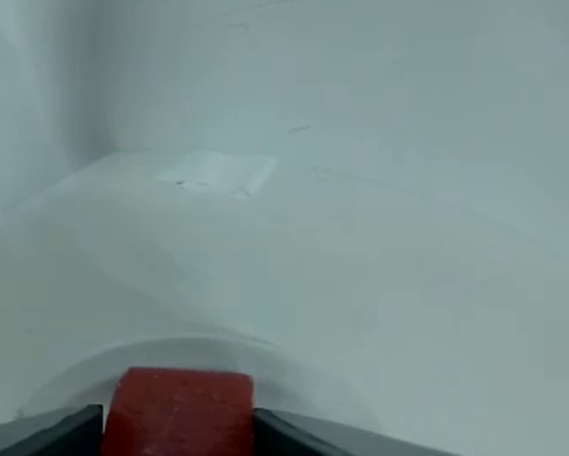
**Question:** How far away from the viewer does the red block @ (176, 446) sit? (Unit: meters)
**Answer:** Roughly 0.064 m.

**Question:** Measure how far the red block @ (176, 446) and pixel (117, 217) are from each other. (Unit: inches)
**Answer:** Looks like 9.7 in.

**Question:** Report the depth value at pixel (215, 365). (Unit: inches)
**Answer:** 5.2 in, roughly.

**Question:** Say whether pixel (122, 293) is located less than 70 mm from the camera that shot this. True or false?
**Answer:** False

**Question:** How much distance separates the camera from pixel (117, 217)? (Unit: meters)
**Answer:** Depth: 0.241 m.

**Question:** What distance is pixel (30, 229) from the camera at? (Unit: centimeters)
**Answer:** Looks like 21.2 cm.

